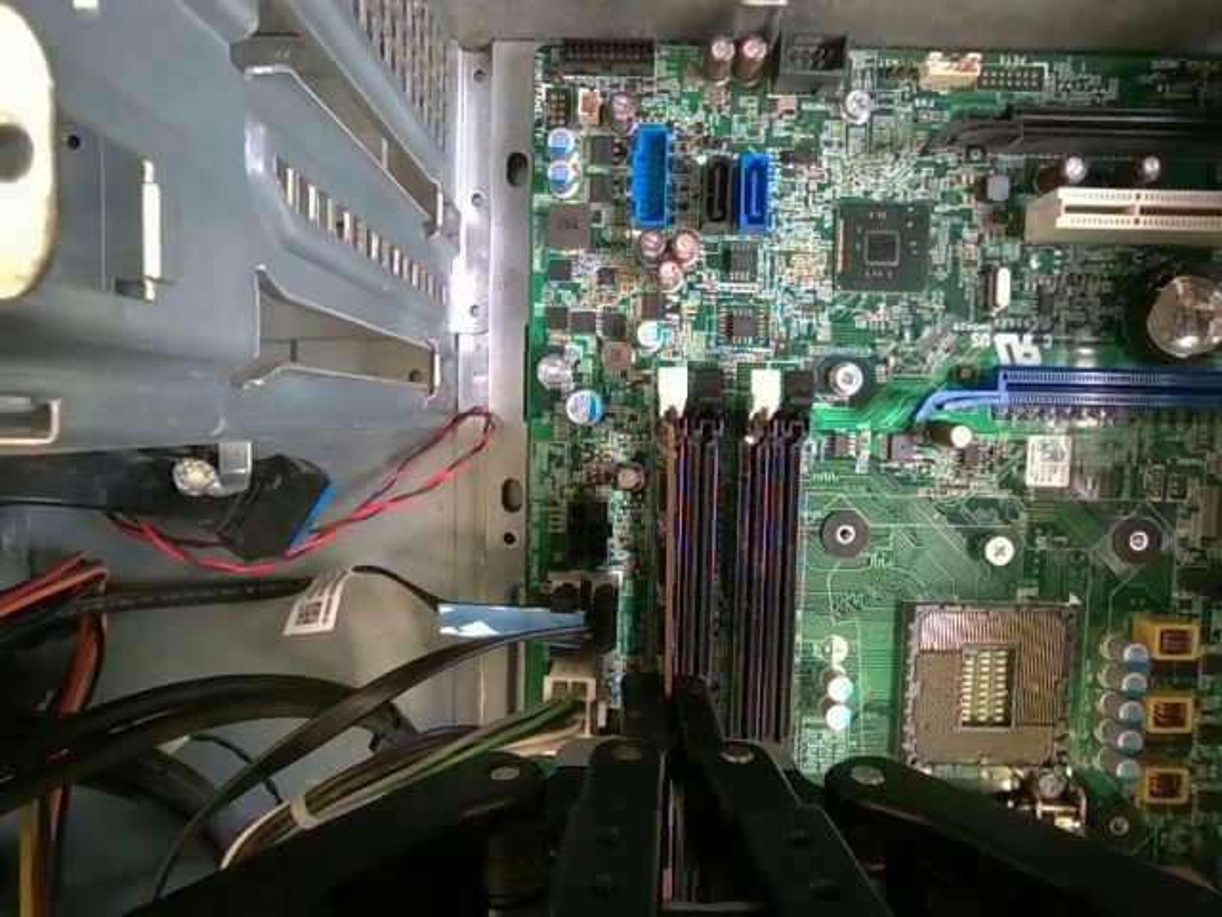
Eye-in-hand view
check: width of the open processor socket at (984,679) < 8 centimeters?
yes

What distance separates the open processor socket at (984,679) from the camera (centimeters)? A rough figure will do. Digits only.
19

